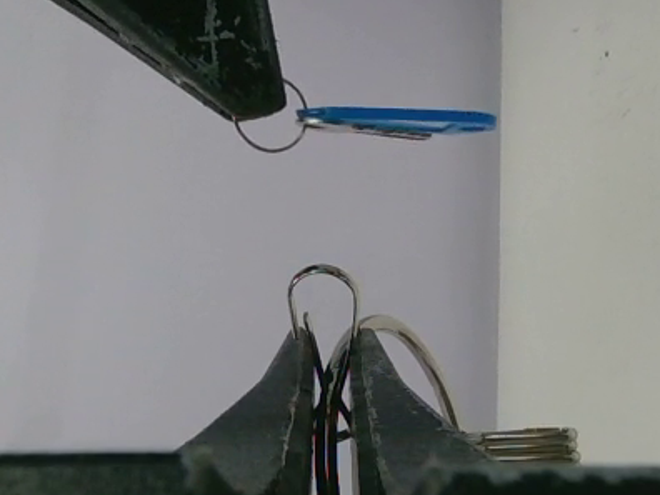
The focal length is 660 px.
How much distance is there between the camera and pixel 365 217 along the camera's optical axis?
833 millimetres

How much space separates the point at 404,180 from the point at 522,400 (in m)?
0.312

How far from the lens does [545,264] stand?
0.684 meters

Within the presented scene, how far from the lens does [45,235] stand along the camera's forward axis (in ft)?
2.567

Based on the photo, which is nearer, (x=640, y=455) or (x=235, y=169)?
(x=640, y=455)

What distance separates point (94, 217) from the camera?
2.603 feet

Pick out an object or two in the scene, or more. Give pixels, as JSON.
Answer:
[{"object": "wire", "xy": [425, 357]}]

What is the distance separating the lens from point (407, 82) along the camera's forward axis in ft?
2.887

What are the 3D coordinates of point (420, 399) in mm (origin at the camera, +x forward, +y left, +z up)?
(98, -14, -23)

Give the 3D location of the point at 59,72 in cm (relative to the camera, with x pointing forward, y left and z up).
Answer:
(82.5, 33.9, 21.9)

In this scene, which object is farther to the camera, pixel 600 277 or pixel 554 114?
pixel 554 114

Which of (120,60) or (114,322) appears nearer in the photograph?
(114,322)

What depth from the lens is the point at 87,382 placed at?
0.754m

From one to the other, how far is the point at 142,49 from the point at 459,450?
0.108 m

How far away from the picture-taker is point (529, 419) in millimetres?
691

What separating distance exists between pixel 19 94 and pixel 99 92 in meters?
0.096

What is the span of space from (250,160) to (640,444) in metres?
0.545

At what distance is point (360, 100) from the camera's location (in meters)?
0.866
